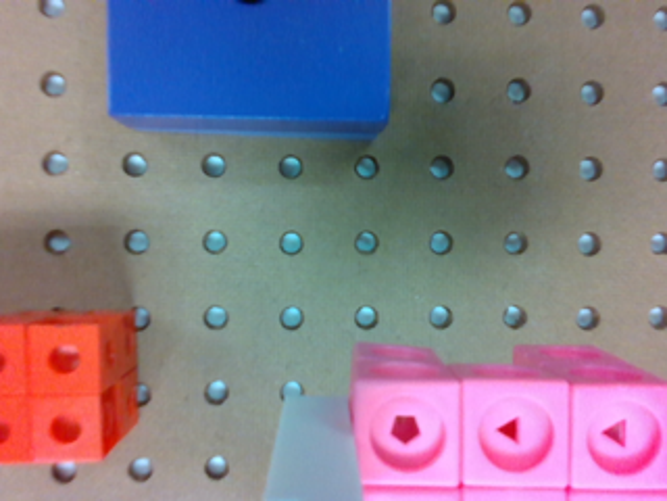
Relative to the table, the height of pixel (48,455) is 3.8 cm.
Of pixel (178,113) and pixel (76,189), pixel (178,113) is higher.
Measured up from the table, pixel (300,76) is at 3.1 cm.
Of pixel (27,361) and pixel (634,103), pixel (27,361) is higher.
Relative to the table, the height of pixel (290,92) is 3.0 cm.
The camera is 21.5 cm above the table.
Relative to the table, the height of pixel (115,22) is 3.1 cm.
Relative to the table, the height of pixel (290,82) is 3.1 cm.
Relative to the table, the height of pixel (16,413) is 3.7 cm.
